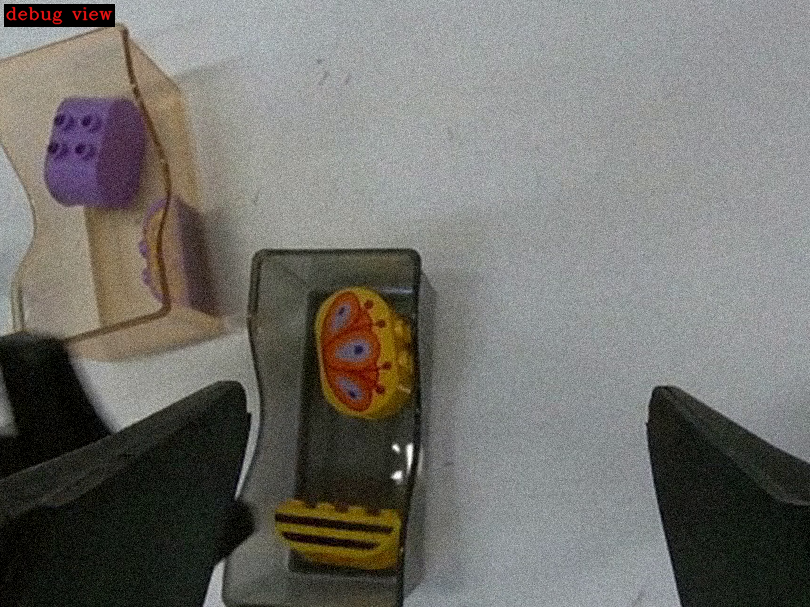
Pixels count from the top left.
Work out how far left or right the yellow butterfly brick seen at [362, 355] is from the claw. 4.8 cm left
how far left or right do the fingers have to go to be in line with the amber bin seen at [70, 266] 22.9 cm left
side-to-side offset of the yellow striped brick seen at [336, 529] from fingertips 5.8 cm left
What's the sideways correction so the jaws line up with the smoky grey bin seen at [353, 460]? 5.7 cm left
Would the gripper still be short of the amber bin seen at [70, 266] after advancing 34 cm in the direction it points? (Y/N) N
